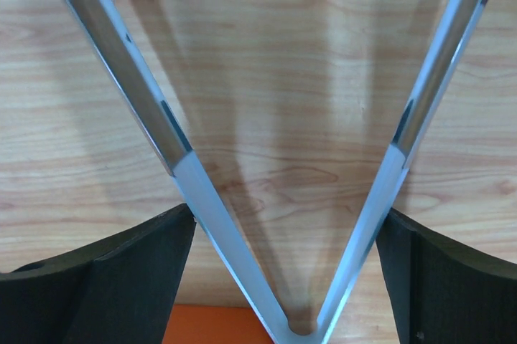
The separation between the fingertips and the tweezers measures 105 mm.
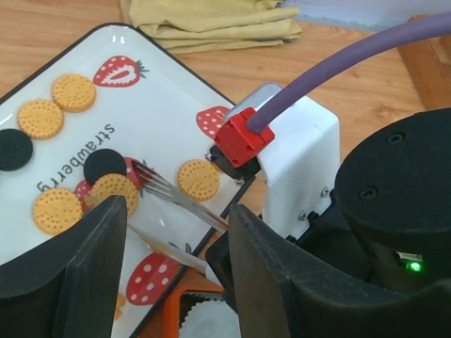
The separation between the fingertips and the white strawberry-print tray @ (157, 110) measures 346 mm.
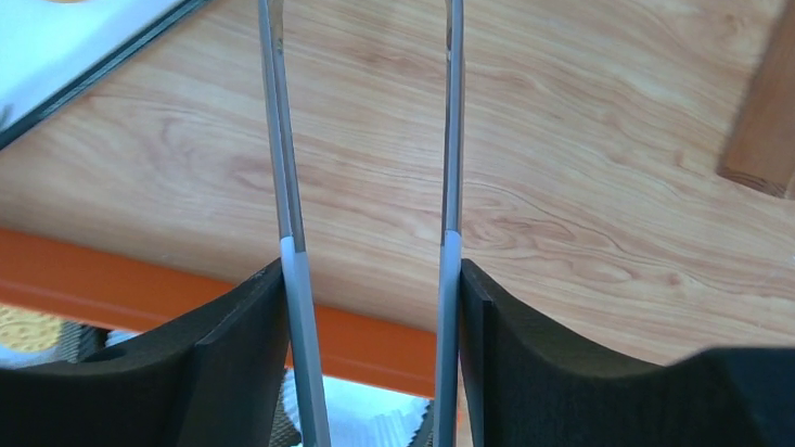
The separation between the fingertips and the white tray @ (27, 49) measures 217 mm.
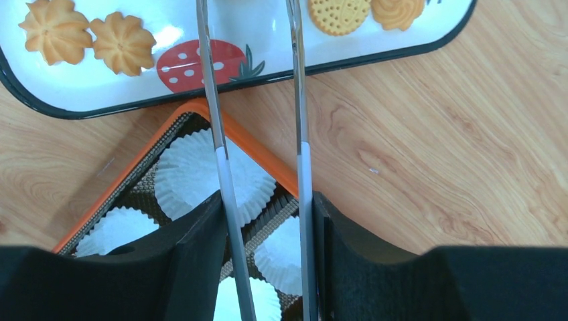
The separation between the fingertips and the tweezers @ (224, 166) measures 30 mm.
